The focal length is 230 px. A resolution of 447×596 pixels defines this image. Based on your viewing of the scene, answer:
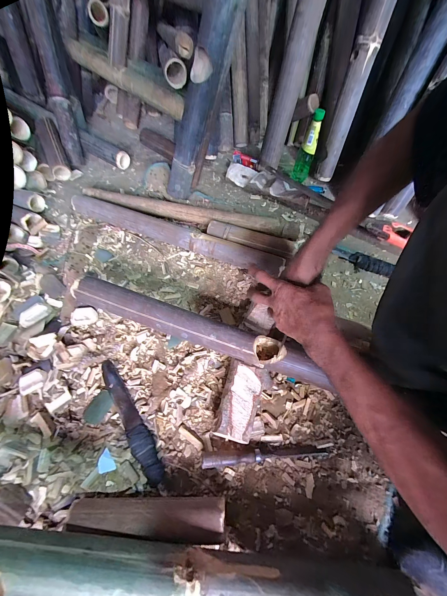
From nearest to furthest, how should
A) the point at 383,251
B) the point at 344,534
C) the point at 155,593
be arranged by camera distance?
the point at 155,593, the point at 344,534, the point at 383,251

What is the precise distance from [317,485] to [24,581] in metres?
0.44

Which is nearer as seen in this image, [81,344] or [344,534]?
[344,534]

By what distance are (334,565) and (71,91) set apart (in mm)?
1397

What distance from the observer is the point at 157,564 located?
0.31 meters

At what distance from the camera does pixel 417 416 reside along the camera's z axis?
0.24 meters

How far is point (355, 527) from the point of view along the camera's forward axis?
1.319ft

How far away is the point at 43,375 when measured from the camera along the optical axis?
0.48 meters

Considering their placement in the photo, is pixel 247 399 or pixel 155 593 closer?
pixel 155 593

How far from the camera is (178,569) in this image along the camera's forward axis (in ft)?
1.00

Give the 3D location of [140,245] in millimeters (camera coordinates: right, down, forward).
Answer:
(-245, -156, 686)

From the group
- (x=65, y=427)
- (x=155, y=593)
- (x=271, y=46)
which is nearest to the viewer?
(x=155, y=593)

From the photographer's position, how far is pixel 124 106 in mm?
897

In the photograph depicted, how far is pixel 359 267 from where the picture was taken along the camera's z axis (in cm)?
65.9

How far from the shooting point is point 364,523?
1.325 feet

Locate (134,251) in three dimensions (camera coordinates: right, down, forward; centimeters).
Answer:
(-25.6, -13.5, 67.4)

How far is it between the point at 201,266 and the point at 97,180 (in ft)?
1.74

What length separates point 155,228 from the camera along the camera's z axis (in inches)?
25.55

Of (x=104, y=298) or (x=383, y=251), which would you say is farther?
(x=383, y=251)

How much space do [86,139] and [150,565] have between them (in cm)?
111.5

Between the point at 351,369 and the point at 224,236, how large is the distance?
18.67 inches

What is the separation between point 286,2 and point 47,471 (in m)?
1.48

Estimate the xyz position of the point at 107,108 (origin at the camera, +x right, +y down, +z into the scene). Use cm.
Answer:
(-50.1, -81.9, 100.8)
